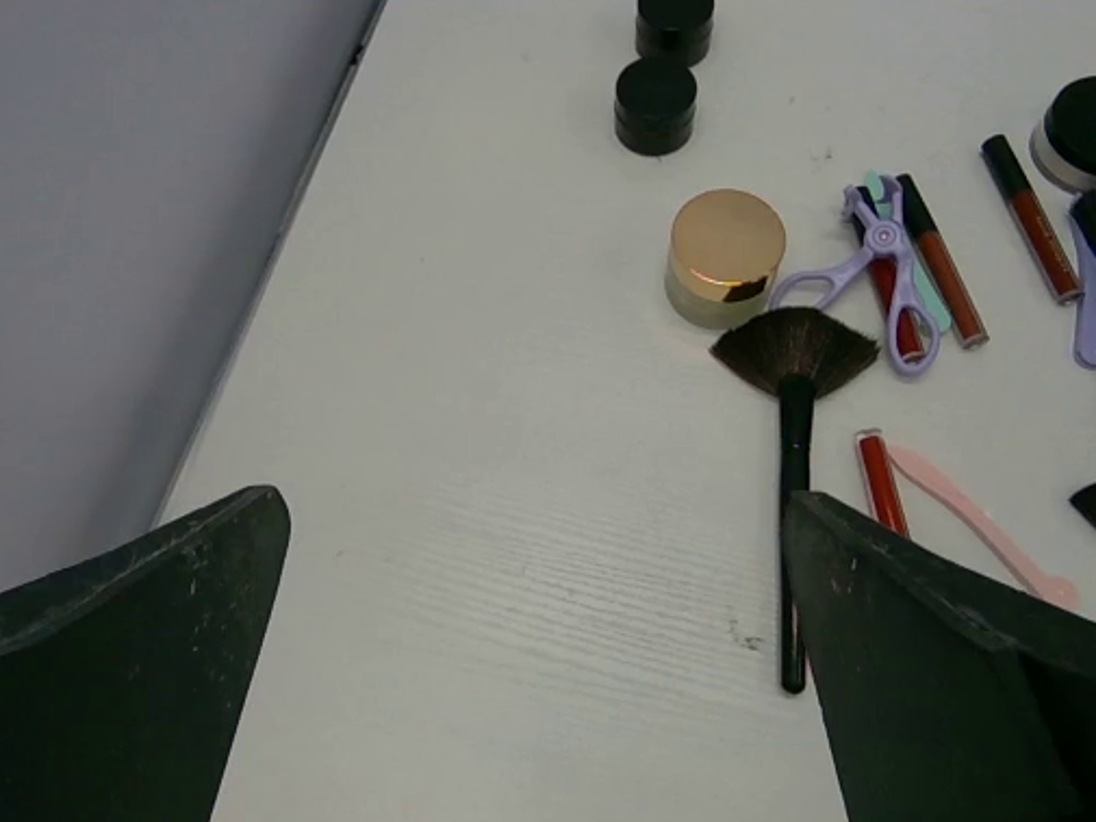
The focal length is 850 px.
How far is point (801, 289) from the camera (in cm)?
44.5
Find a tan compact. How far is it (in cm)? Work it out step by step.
Position in the image: (728, 233)
Edges: (711, 326), (738, 192)
Size in the image = sqrt((738 - 711)**2 + (326 - 192)**2) = 137 px
Actual size ~ 6.6 cm
Depth = focal length * actual size / size in the image = 850 * 6.6 / 137 = 40.9 cm
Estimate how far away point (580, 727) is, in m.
0.37
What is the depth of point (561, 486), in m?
0.41
